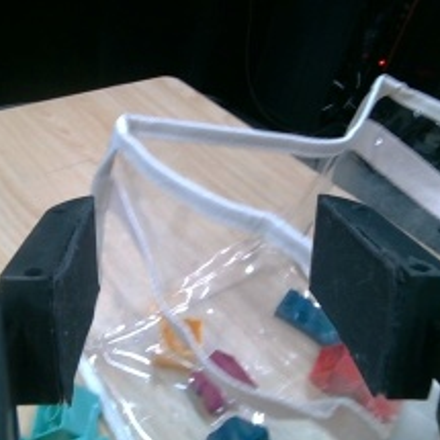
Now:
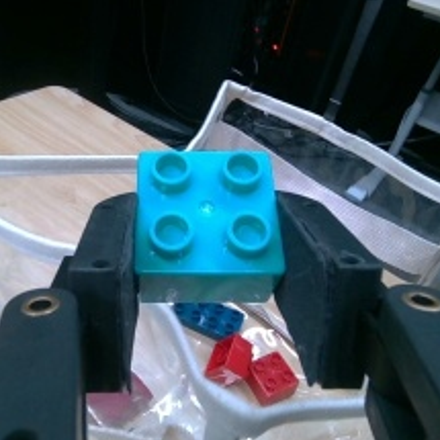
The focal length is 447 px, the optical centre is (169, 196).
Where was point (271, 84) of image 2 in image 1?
hidden
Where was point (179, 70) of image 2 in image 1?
[278, 77]
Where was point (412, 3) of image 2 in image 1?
out of view
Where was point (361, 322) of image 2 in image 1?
on the gripper
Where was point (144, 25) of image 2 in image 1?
[249, 29]
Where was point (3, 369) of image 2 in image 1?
on the gripper
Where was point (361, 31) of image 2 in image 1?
out of view
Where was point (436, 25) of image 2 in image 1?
out of view
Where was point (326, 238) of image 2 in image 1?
on the gripper
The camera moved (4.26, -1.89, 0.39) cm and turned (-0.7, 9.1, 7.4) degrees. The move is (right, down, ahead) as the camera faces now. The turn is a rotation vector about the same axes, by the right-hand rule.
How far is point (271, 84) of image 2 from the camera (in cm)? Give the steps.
Match in image 1: hidden, so can't triangulate
Estimated depth ≈ 213.2 cm
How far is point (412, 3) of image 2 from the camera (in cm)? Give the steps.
Match in image 1: out of view, so can't triangulate
Estimated depth ≈ 129.9 cm
